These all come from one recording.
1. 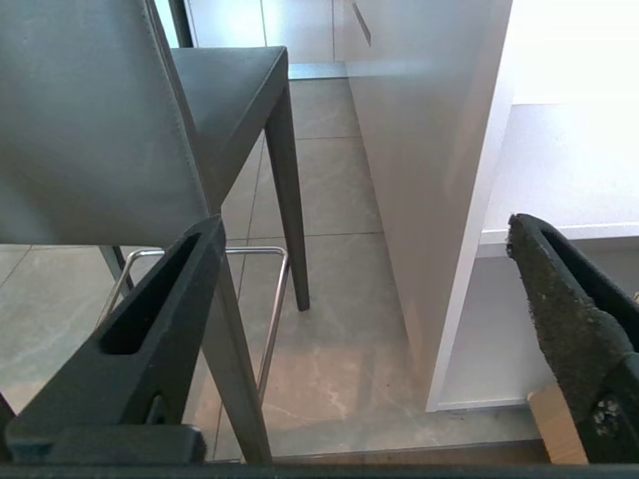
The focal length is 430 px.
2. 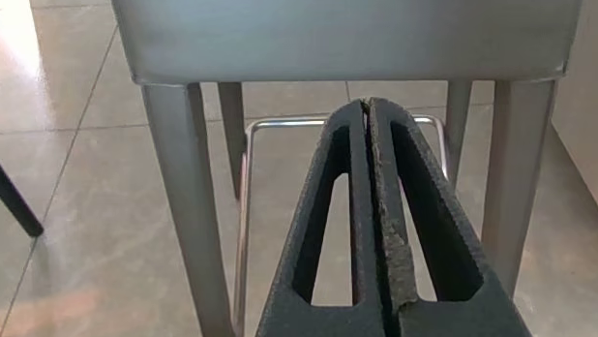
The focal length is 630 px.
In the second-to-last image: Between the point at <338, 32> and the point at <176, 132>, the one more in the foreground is the point at <176, 132>.
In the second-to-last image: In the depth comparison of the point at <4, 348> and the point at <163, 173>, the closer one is the point at <163, 173>.
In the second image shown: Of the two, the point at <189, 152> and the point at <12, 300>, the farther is the point at <12, 300>.
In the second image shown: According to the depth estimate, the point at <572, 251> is 1032 mm from the camera.
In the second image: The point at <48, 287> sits 1046 mm from the camera.
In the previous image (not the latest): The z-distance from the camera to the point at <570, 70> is 652 mm.
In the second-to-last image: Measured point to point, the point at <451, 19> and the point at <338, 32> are 1689 mm apart.
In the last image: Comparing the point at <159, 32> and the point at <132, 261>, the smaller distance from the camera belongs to the point at <159, 32>.
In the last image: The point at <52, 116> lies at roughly 1396 mm from the camera.
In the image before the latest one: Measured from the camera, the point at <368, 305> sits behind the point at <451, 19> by 528 mm.
